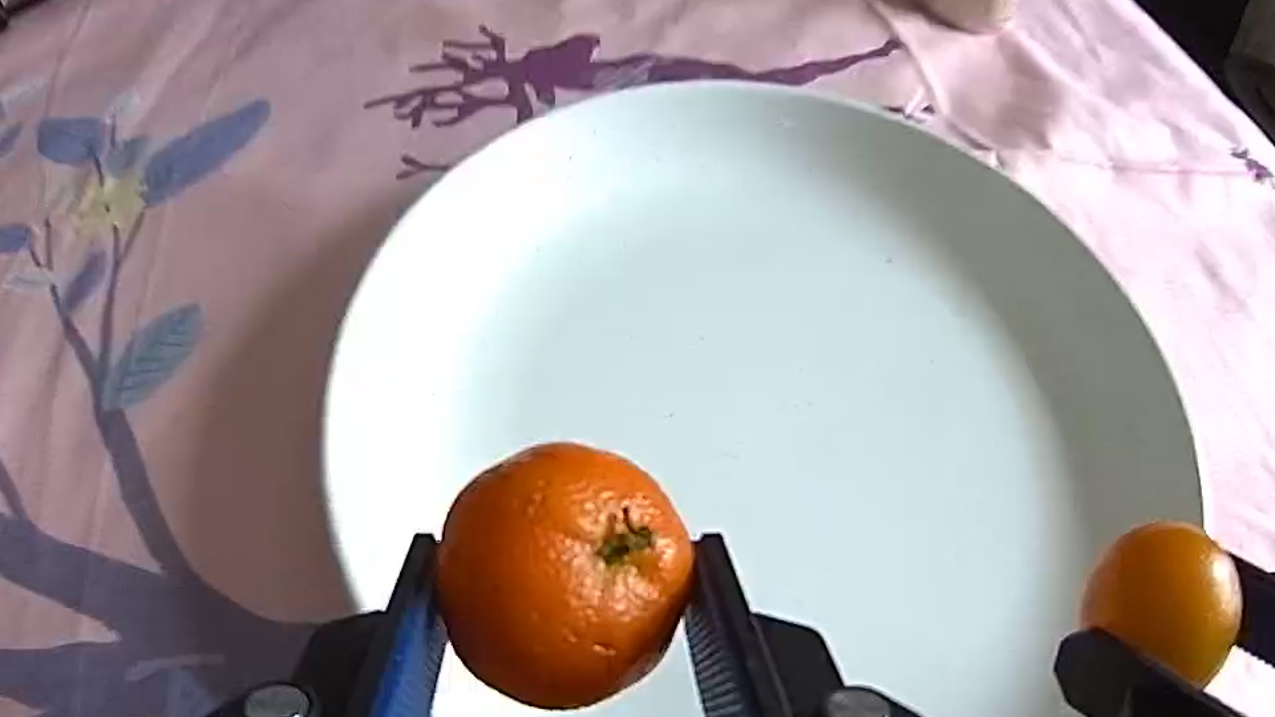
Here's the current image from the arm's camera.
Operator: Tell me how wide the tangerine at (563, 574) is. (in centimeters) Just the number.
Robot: 3.6
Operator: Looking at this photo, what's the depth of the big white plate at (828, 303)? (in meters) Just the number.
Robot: 0.257
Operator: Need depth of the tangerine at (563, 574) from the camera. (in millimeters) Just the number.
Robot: 102
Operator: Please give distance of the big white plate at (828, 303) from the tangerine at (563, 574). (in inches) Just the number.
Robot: 7.2
